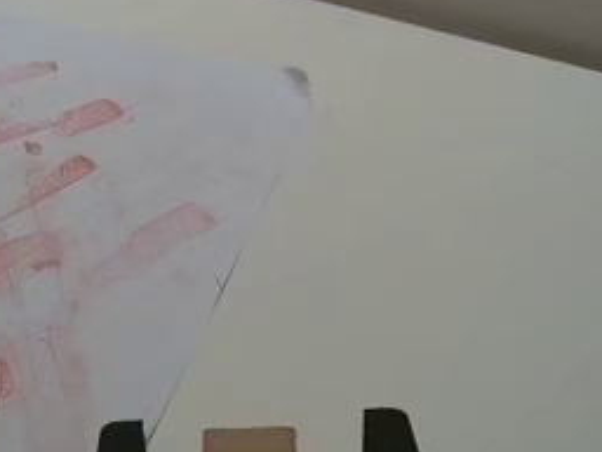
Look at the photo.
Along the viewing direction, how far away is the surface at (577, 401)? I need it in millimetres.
The camera is 236 millimetres from the surface at (577, 401).
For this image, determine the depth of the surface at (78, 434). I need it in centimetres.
Somewhere near 22.8 centimetres.
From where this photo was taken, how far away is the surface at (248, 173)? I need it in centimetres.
Its depth is about 28.0 centimetres.
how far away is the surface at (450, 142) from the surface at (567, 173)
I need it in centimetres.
About 3.5 centimetres.
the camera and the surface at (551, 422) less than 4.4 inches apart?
No.
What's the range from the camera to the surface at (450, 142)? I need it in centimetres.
Its depth is about 28.7 centimetres.
